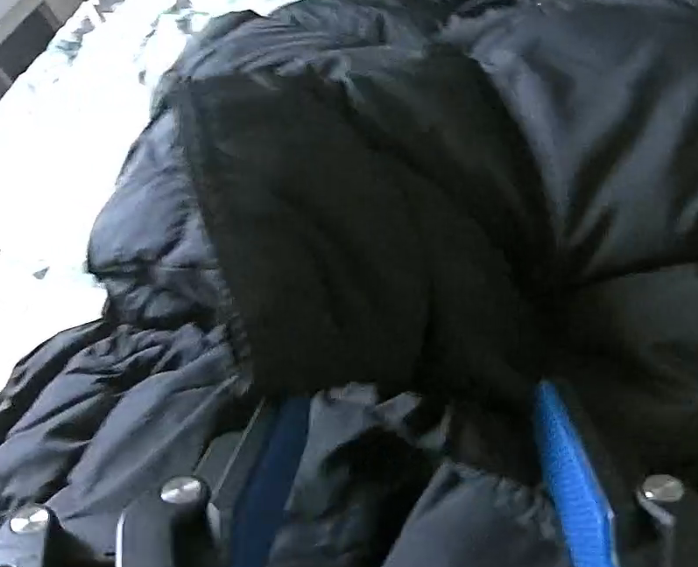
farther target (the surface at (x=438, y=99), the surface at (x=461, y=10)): surface at (x=461, y=10)
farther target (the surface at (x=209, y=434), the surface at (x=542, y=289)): surface at (x=209, y=434)
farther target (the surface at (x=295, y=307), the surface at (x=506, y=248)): surface at (x=506, y=248)
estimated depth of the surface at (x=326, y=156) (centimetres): 11
